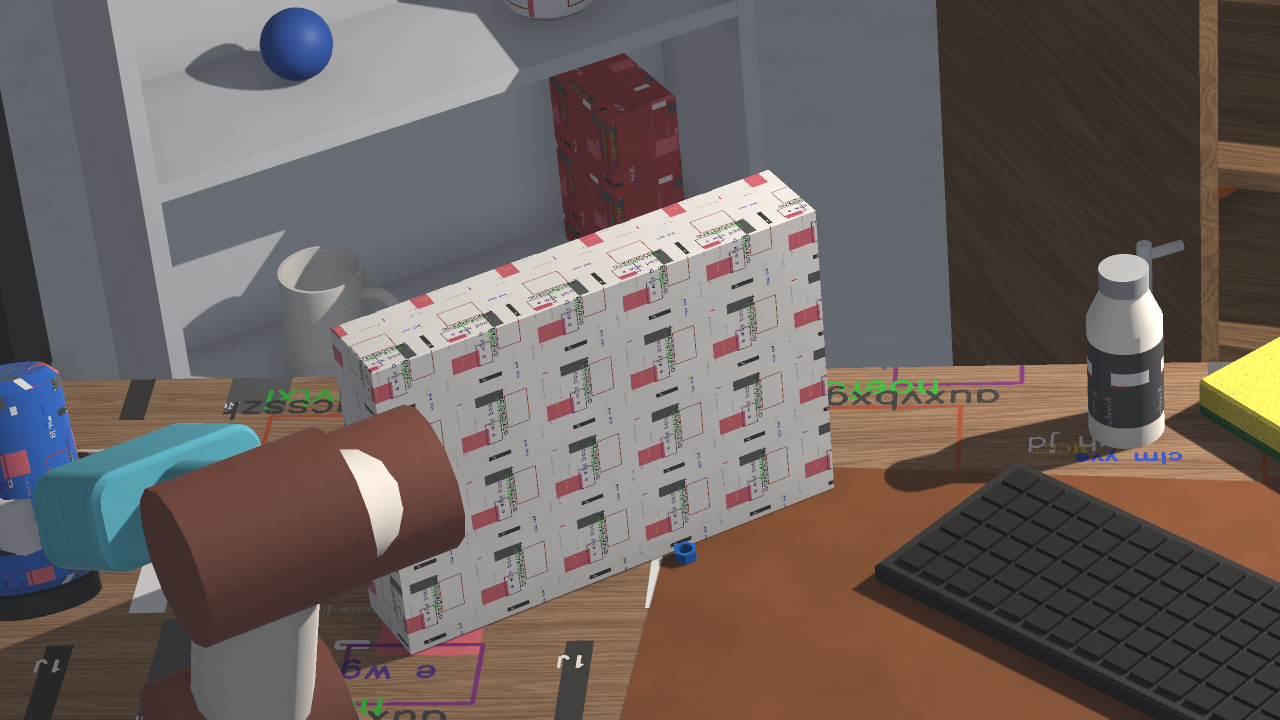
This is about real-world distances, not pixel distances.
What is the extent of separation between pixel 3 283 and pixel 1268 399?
1542 mm

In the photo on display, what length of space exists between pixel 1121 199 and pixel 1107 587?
2.429 ft

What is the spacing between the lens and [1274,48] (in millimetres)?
3551

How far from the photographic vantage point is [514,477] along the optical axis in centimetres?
244.8

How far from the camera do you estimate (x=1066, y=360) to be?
10.958 ft

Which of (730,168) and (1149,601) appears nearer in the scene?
(1149,601)

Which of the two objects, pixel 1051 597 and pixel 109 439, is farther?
pixel 109 439

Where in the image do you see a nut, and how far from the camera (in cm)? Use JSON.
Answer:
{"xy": [685, 552], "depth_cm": 253.4}

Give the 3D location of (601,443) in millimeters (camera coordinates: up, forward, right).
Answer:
(-48, 2468, -22)

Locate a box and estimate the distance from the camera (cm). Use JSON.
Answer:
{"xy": [605, 400], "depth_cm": 245.4}

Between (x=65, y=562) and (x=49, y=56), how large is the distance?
2.176 metres

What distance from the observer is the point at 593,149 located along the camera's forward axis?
344.6 centimetres

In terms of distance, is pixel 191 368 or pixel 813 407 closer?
pixel 813 407

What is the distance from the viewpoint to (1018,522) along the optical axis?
2505 mm

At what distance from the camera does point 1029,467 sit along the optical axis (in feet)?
8.377

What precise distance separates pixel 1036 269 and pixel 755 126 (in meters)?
0.262

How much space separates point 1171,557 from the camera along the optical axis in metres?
2.466

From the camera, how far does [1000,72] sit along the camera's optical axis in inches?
130.00

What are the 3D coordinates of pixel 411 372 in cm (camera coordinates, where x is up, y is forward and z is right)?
(-0.7, 237.5, -12.7)
